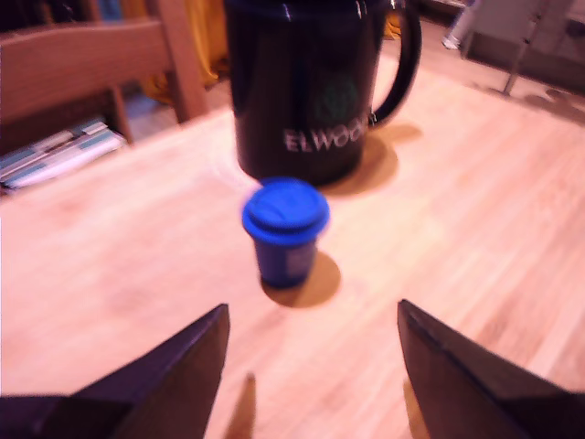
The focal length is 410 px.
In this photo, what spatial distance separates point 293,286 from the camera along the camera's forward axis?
188mm

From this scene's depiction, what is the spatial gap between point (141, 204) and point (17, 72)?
8.45 inches

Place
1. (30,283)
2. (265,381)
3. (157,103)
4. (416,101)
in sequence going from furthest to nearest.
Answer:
(157,103) > (416,101) > (30,283) > (265,381)

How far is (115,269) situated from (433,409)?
0.151m

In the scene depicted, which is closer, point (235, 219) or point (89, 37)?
point (235, 219)

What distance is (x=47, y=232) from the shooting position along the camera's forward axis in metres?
0.208

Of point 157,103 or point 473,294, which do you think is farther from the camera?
point 157,103

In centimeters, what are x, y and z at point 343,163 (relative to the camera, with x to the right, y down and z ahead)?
(2.7, -3.4, 23.5)

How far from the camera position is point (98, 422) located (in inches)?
2.46

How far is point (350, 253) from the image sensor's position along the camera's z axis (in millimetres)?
203

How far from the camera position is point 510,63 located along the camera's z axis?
1.949m

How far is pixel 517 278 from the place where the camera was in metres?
0.195

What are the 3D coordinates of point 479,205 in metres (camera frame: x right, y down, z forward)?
(0.103, -0.010, 0.232)

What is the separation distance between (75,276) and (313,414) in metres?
0.122

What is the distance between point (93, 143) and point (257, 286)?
3.860 ft

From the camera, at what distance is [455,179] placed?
0.818 feet

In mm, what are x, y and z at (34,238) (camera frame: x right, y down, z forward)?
(-129, 8, 205)

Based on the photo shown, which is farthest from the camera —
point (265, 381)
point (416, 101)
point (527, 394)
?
point (416, 101)

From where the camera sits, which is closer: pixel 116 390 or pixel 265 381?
pixel 116 390

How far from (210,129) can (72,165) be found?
105.0 centimetres

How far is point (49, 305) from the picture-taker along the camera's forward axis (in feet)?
0.582

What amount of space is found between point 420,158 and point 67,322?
0.214 metres

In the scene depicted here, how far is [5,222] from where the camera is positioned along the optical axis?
21.2 centimetres
